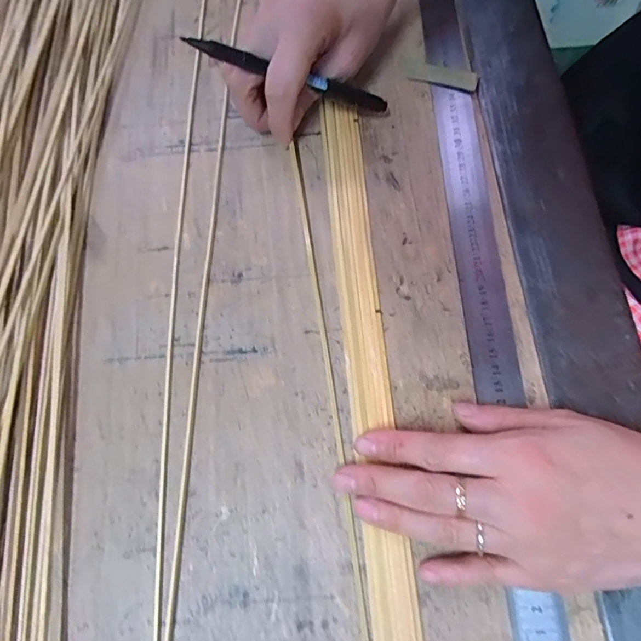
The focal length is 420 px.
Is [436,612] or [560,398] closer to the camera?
[436,612]

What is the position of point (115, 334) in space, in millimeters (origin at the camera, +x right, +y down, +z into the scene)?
(-128, 9, 265)

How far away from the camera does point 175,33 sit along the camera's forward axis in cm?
33.8

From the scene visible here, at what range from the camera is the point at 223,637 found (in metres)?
0.21

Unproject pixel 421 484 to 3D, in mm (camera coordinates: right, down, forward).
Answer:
(50, 80, 207)

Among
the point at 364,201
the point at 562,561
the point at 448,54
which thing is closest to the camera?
the point at 562,561

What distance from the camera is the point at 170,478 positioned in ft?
0.78

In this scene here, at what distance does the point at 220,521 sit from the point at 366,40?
1.000 feet

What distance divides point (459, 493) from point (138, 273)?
0.753ft

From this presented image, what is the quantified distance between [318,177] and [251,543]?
23.0 centimetres

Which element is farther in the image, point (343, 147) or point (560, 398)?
point (343, 147)

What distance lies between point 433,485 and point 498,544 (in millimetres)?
39

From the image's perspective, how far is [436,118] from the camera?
304 millimetres

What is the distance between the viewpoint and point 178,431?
0.24m

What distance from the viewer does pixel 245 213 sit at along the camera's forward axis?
0.942 ft

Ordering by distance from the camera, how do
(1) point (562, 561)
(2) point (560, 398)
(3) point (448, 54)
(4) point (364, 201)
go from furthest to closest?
(3) point (448, 54)
(4) point (364, 201)
(2) point (560, 398)
(1) point (562, 561)

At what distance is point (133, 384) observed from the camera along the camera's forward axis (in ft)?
0.83

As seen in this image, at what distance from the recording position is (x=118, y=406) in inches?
9.86

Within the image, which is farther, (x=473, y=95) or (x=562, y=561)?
(x=473, y=95)

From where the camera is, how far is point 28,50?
0.30m

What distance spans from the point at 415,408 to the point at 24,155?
0.30 meters

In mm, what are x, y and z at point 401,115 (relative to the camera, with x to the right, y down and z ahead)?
(59, -148, 305)

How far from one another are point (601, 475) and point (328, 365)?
143mm
